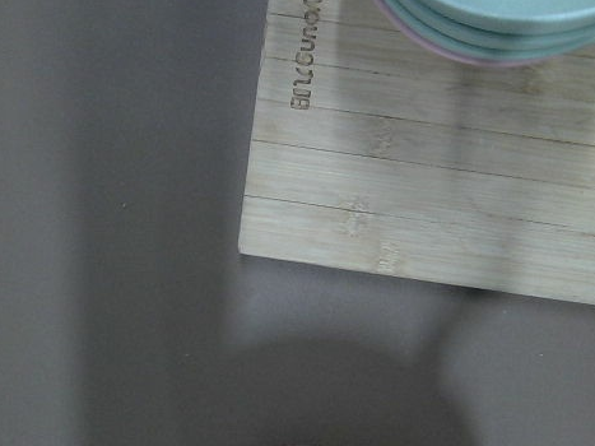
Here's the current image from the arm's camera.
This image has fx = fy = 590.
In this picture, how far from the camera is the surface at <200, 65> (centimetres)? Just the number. 32.8
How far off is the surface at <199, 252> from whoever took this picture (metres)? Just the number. 0.344
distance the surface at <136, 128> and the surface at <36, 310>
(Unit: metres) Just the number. 0.127
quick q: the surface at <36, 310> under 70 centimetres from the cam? Yes.
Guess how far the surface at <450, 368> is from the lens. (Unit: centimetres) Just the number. 34.6
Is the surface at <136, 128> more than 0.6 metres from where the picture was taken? No.
